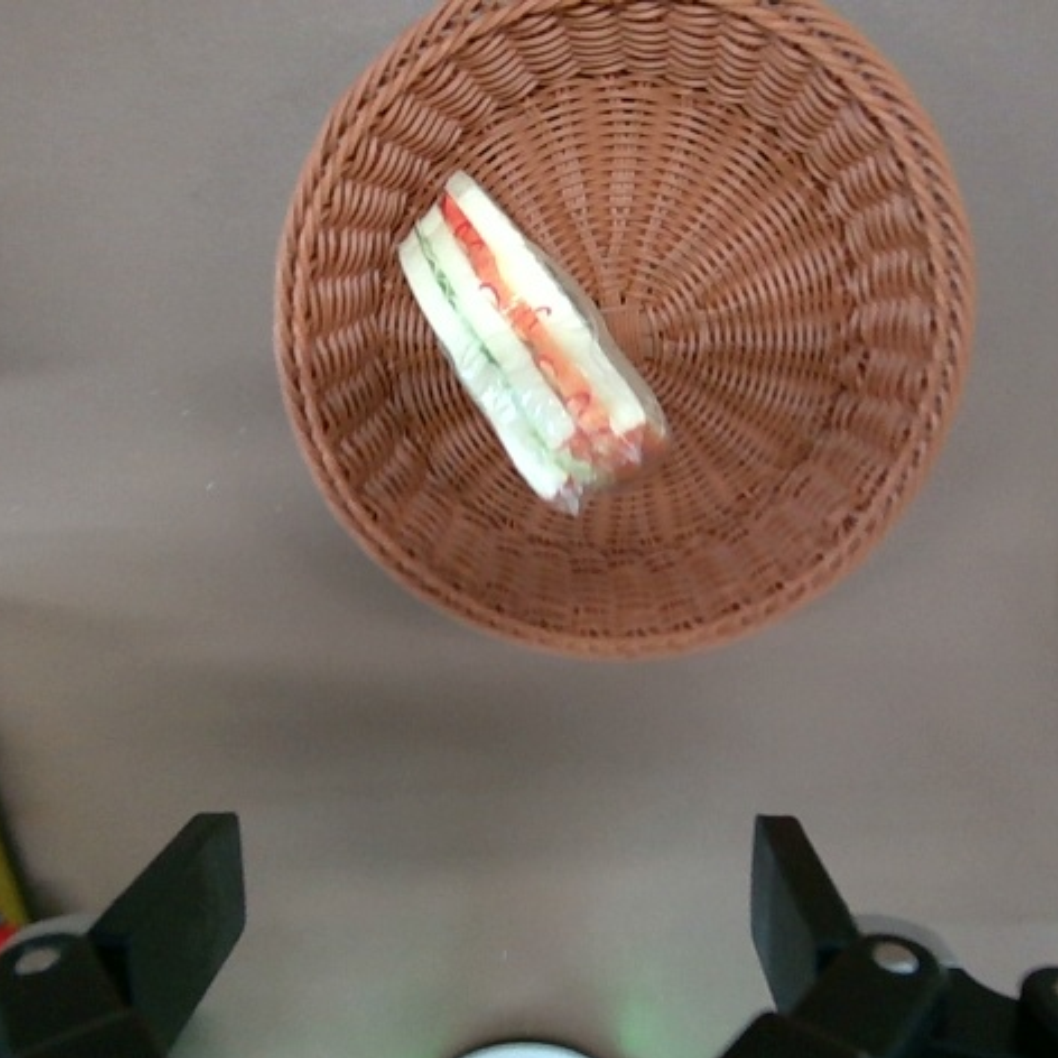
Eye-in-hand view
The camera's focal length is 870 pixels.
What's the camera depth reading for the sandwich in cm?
32.1 cm
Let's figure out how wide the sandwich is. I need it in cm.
5.6 cm
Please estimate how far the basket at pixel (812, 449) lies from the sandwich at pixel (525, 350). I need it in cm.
17.1 cm
